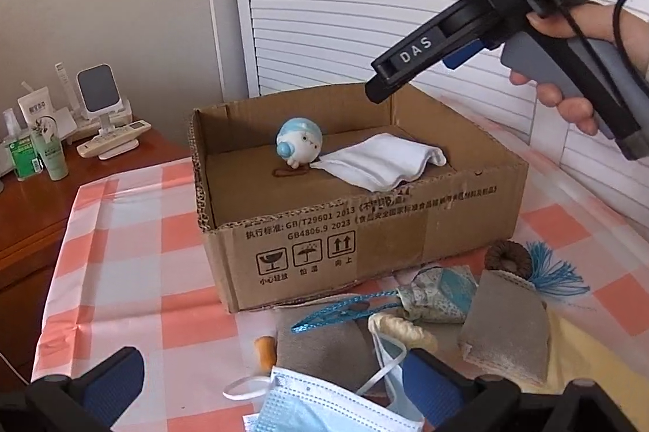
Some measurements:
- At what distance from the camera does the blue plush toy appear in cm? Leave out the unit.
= 40.6
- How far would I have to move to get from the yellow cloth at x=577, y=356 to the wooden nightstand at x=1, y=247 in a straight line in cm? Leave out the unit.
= 64.9
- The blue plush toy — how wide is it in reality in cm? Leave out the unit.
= 4.8
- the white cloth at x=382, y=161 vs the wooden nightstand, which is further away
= wooden nightstand
